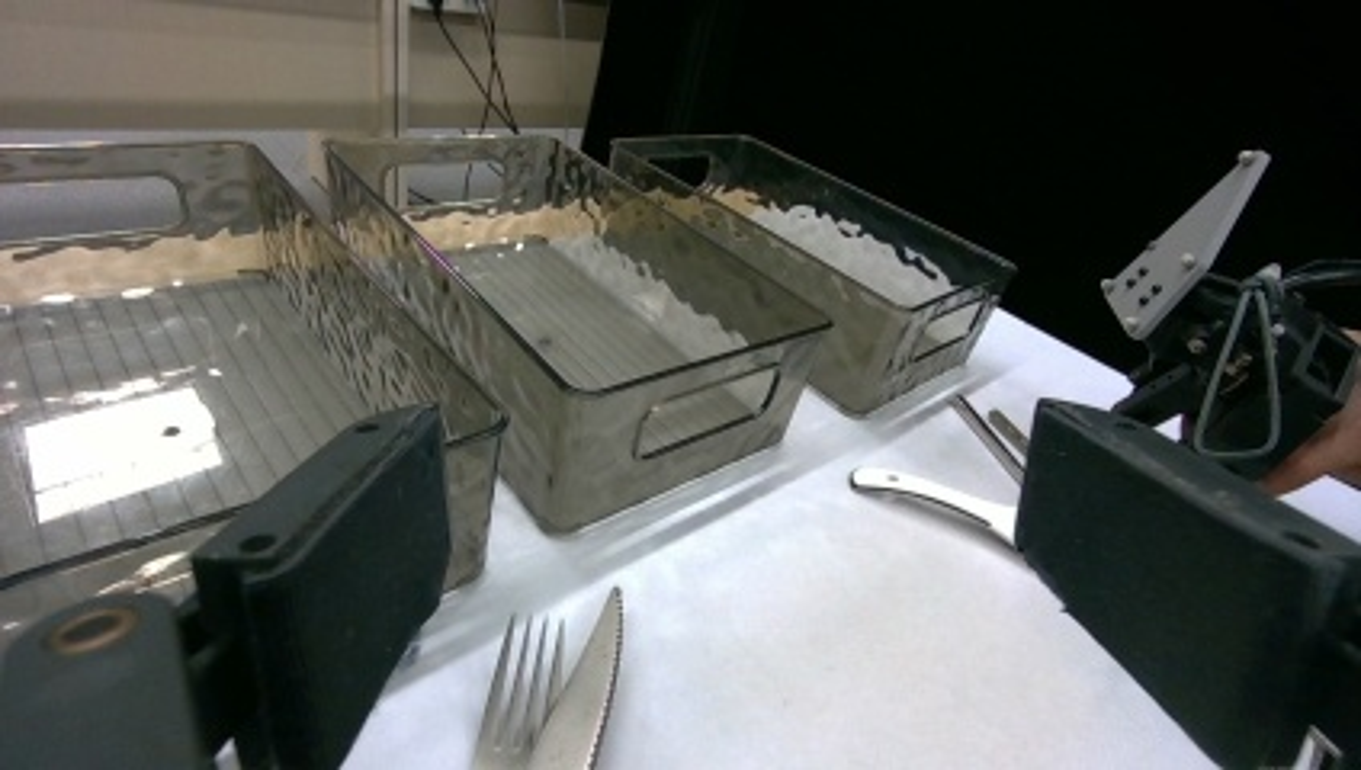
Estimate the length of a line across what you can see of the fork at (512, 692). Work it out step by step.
True size ≈ 2.2 cm
Edges: (489, 687), (555, 704)
Apparent size = √((555 - 489)² + (704 - 687)²) = 68 px
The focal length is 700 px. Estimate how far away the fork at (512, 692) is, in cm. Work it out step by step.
Distance = focal length × true size / apparent size = 700 × 2.2 / 68 = 22.6 cm
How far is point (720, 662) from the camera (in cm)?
25.8
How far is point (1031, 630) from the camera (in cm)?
30.5
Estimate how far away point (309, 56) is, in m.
1.329
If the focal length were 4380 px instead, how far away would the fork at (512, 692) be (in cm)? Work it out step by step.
Distance = focal length × true size / apparent size = 4380 × 2.2 / 68 = 141.7 cm
